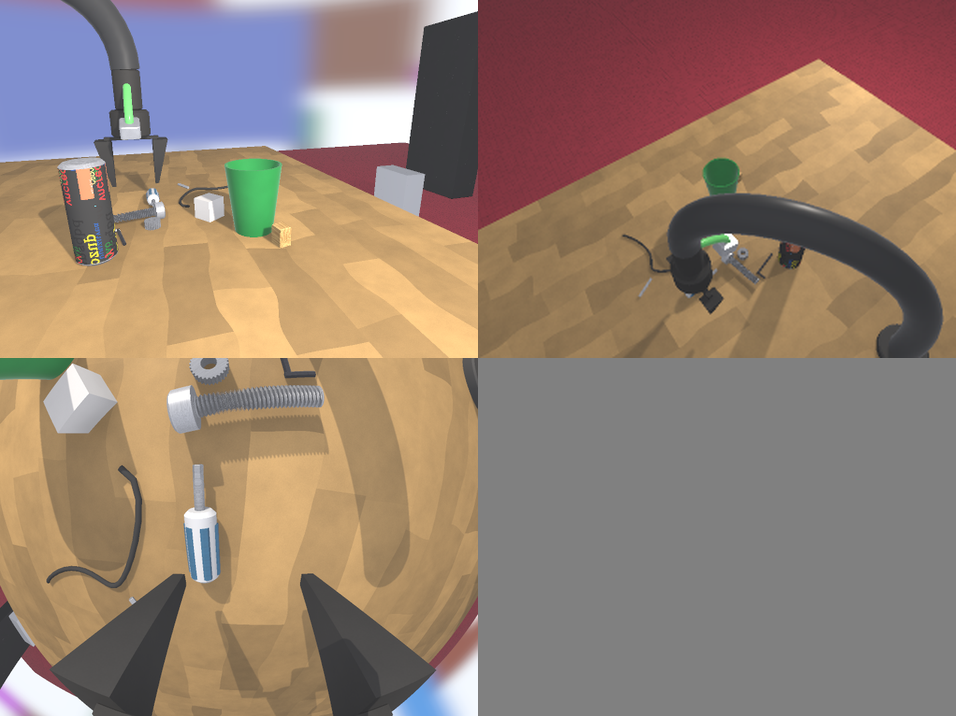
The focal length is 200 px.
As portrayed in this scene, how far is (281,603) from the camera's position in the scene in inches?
7.41

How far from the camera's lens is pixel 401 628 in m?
0.223

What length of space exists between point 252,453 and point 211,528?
0.060 metres

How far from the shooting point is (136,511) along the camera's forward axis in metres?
0.145

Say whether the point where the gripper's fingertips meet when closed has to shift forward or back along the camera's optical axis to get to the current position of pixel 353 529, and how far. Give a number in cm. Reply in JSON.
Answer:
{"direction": "forward", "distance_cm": 2.8}

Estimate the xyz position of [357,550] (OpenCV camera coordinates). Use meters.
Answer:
(0.109, 0.013, 0.166)

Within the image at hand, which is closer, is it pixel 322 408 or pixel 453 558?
pixel 322 408

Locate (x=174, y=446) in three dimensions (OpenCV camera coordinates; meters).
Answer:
(-0.046, -0.065, 0.131)

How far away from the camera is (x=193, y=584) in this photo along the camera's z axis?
17.8 cm

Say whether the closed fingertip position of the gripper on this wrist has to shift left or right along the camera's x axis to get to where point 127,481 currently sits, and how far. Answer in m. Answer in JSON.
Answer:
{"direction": "left", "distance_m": 0.090}

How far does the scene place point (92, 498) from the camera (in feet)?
0.474

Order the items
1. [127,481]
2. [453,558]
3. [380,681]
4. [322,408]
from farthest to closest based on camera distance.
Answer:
1. [453,558]
2. [127,481]
3. [322,408]
4. [380,681]

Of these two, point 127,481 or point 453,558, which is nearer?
point 127,481

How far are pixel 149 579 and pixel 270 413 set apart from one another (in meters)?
0.173

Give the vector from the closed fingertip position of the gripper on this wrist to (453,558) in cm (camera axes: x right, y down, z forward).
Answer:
(30.7, 0.3, 4.6)

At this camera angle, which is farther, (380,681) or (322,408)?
(322,408)

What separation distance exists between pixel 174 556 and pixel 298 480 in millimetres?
117

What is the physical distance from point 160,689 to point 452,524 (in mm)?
514

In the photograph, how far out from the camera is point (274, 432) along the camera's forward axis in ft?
0.422

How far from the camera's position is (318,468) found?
0.454 ft

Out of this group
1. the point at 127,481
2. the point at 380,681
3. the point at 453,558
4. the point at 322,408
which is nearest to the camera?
the point at 380,681

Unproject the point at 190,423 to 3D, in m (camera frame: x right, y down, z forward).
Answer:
(-0.028, -0.066, 0.105)

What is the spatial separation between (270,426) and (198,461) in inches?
2.22

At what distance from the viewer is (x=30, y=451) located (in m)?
0.119

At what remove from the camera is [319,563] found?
0.559ft

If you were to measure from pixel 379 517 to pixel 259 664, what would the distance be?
0.226 m

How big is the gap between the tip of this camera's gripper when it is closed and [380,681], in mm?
100
